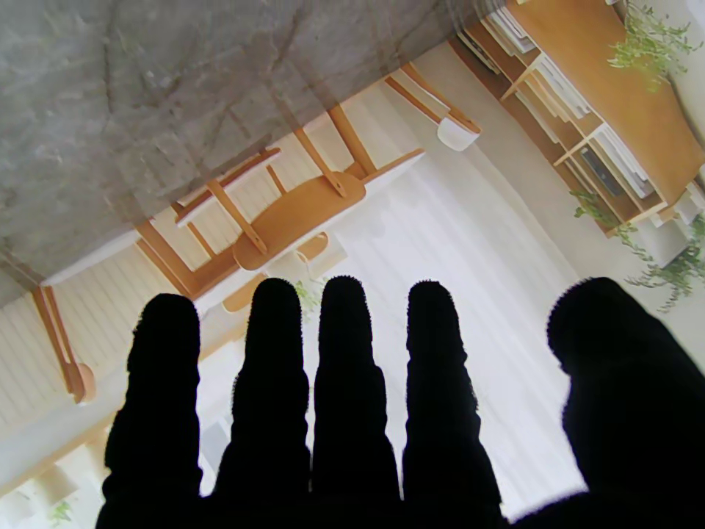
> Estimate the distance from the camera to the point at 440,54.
~54.5 cm.
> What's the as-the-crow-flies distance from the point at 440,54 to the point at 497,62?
~7.9 cm.
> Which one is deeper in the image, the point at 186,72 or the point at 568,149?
The point at 568,149.
